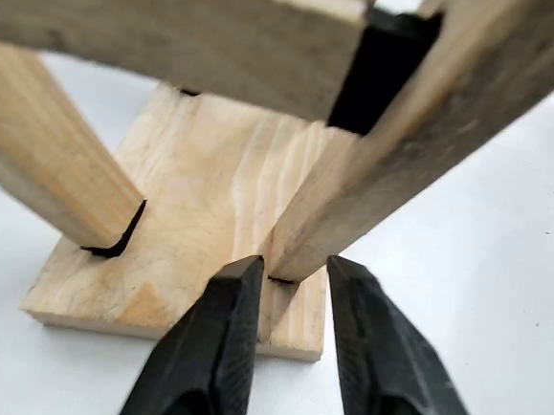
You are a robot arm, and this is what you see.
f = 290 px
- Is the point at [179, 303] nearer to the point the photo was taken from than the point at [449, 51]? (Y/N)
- N
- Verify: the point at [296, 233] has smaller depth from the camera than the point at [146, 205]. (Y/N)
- Y
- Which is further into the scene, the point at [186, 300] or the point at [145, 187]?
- The point at [145, 187]
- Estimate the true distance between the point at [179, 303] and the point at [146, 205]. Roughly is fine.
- ~6 cm
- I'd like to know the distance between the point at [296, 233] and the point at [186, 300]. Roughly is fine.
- ~6 cm
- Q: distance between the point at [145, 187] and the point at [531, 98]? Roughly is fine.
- ~16 cm
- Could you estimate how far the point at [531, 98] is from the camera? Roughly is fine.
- ~5 cm
